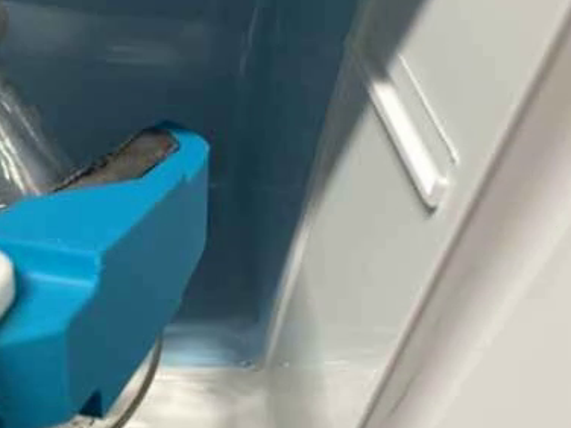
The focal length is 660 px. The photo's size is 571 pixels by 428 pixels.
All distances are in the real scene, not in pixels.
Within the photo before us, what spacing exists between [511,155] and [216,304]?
210mm

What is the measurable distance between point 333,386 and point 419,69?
0.10 metres

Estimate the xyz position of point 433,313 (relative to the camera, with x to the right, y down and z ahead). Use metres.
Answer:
(0.033, 0.022, 0.147)

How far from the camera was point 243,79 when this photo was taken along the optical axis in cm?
33.2

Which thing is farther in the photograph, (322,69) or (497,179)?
(322,69)

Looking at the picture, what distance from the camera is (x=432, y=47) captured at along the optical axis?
14.6cm

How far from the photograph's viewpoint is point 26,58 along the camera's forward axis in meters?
0.31

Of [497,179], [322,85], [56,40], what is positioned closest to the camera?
[497,179]

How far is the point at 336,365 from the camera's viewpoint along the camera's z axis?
0.643 feet

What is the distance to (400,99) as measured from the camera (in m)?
0.16

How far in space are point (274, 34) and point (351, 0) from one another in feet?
0.34

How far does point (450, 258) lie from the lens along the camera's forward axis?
137 millimetres

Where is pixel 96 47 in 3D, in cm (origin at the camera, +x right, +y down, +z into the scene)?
(-8.8, -7.7, 31.3)

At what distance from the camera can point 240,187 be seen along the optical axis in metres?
0.35

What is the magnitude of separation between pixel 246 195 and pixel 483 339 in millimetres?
208

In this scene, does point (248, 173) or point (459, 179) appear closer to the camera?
point (459, 179)

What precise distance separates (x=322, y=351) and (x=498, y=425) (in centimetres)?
7.4

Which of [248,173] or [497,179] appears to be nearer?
[497,179]

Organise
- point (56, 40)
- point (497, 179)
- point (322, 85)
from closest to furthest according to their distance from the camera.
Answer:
point (497, 179)
point (322, 85)
point (56, 40)

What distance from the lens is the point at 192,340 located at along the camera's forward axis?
0.29 m

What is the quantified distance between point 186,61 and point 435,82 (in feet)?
0.67

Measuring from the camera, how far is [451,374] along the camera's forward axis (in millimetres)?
154

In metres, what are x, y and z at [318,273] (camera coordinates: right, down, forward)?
(0.011, 0.020, 0.219)
